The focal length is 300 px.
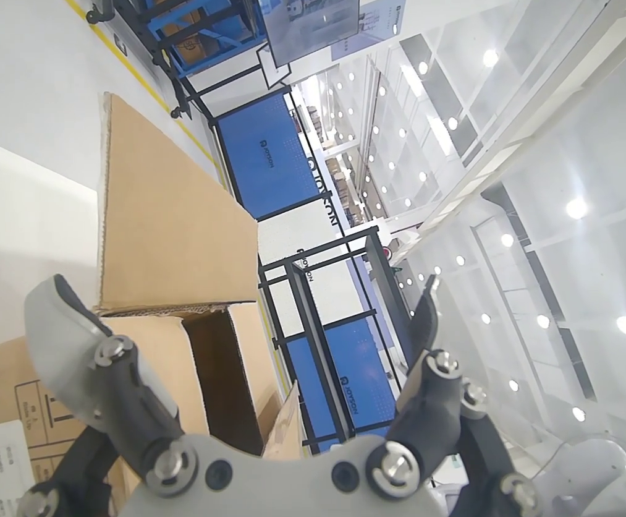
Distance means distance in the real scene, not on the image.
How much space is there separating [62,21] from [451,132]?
512.8cm

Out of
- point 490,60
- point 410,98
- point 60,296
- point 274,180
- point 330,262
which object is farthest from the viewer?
point 410,98

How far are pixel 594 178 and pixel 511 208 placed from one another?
3.727 ft

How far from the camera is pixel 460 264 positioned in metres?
5.89

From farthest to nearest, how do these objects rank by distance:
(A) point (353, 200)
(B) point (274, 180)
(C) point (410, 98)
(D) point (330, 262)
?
(A) point (353, 200)
(C) point (410, 98)
(B) point (274, 180)
(D) point (330, 262)

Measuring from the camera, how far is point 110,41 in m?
1.79

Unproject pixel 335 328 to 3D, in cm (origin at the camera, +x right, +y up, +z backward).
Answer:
(23.6, -73.1, -310.3)

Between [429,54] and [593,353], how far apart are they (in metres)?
4.86

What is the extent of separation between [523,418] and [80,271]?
703.8 cm

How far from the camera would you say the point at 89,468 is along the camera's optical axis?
0.07 metres

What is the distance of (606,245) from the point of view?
3876 millimetres

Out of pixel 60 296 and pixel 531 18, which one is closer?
pixel 60 296

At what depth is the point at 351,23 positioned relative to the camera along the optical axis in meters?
2.53

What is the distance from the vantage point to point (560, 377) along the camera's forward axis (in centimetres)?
468.8

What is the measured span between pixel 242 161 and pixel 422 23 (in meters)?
2.56

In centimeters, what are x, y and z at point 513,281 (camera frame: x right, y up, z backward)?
(328.8, -38.0, -504.5)

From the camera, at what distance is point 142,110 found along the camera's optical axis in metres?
1.95

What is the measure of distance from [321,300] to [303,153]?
5.478 ft

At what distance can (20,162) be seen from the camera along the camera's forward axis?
274 mm

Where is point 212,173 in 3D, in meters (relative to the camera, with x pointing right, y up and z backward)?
(-1.059, 0.897, -3.048)

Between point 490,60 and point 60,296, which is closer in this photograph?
point 60,296

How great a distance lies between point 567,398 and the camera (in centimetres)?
464.7

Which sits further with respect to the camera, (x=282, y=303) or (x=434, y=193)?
(x=434, y=193)
